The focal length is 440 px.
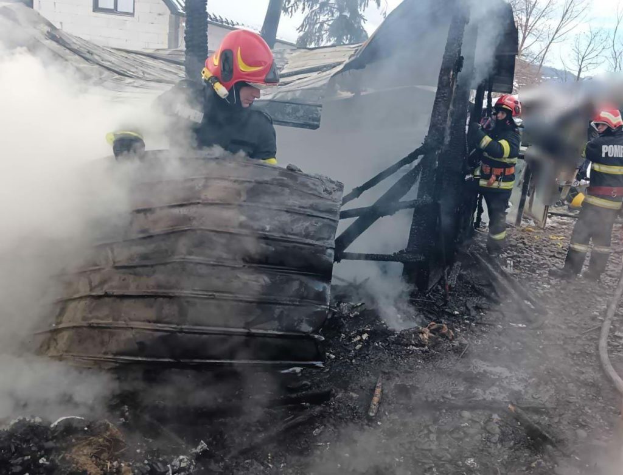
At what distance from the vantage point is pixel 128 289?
238 centimetres

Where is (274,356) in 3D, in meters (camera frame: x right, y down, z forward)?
(-0.20, 0.65, 2.41)

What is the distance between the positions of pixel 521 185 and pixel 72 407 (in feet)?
26.6

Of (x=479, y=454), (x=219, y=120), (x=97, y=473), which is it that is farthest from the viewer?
(x=219, y=120)

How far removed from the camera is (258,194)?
8.68 ft

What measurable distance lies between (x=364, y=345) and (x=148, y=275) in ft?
7.20

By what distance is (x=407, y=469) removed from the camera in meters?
2.62

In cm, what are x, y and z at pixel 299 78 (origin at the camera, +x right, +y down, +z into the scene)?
(-19, -253, 706)

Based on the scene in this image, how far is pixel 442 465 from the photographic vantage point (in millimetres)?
2672

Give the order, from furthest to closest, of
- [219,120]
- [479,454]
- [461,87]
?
[461,87] > [219,120] > [479,454]

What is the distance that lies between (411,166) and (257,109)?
155 inches

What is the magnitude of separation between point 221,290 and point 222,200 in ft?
1.79

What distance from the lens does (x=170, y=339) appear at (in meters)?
2.28

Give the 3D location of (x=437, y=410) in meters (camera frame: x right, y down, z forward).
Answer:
(0.90, 1.24, 3.17)

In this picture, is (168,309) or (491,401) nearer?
(168,309)

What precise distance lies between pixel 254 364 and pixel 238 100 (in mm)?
2208

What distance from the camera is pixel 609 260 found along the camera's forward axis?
22.3 ft

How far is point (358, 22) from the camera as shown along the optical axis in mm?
19516

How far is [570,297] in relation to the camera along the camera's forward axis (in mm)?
5289

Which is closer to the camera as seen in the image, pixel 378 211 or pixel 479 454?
pixel 479 454

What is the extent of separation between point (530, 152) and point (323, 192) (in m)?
5.83

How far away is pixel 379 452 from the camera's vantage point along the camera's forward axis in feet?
9.00

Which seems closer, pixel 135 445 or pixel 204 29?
pixel 135 445
